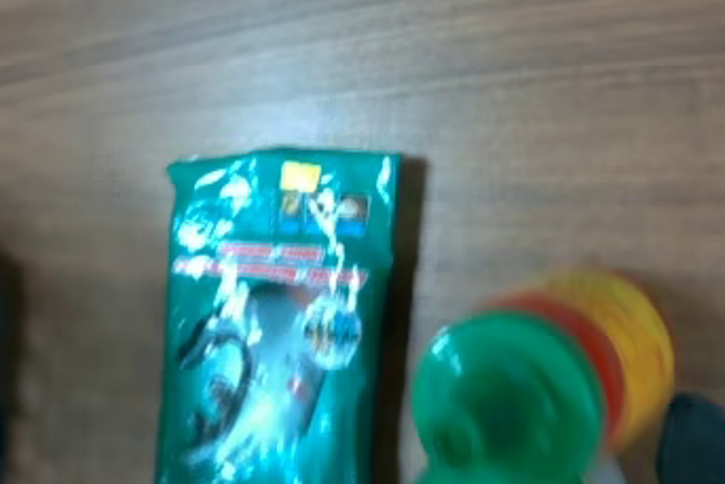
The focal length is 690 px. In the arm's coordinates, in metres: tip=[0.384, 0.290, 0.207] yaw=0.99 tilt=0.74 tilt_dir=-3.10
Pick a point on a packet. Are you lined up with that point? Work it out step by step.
Packet: at (282, 214)
Where the gripper would land if lowered vertically: (464, 372)
Error right in the image ≈ -0.133 m
Error up in the image ≈ 0.051 m
Image right, in the arm's axes = (cos(yaw), sin(yaw)) = (cos(0.99), sin(0.99)) = (0.549, 0.836)
Image up, in the arm's axes = (-sin(yaw), cos(yaw)) = (-0.836, 0.549)
Move = error right × image right + error up × image up = -0.133 × (0.549, 0.836) + 0.051 × (-0.836, 0.549) = (-0.116, -0.083) m
New position = tip + move = (0.384, 0.290) + (-0.116, -0.083) = (0.268, 0.207) m
Distance to move = √((-0.116)² + (-0.083)²) = 0.143 m
Lined up (within 0.02 m)? 0.143 ≥ 0.02, so no
